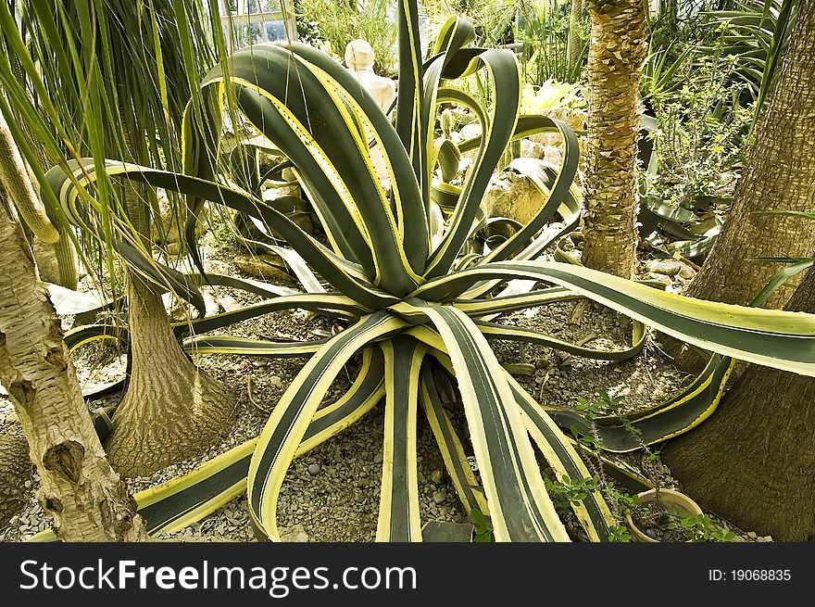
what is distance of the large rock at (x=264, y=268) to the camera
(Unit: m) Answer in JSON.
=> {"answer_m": 3.66}
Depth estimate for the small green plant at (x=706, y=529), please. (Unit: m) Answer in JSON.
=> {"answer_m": 2.01}
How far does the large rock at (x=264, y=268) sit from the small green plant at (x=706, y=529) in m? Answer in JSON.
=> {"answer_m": 2.33}
